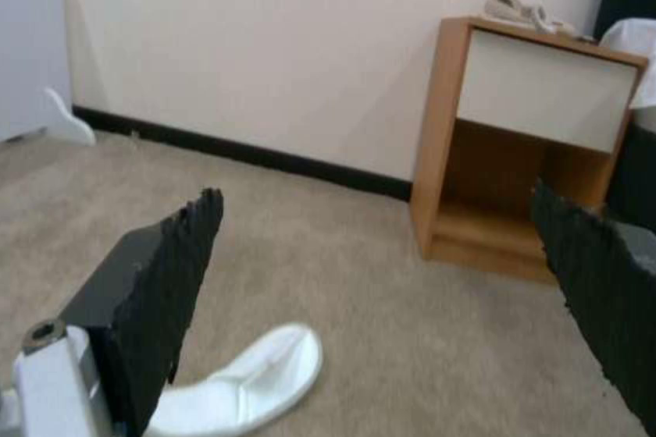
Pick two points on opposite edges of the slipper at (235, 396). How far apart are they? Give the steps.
Actual span ≈ 8.2 cm
Endpoints: (221, 370), (253, 428)
Span in pixels = √((253 - 221)² + (428 - 370)²) = 66 px
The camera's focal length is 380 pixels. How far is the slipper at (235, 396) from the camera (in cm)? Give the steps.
Distance from the camera = focal length · actual span / span in pixels = 380 · 8.2 / 66 = 47.2 cm
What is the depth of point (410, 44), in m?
1.105
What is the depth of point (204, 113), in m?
1.199
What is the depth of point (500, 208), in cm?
111.2
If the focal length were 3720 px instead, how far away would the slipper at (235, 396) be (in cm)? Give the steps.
Distance from the camera = focal length · actual span / span in pixels = 3720 · 8.2 / 66 = 462.2 cm
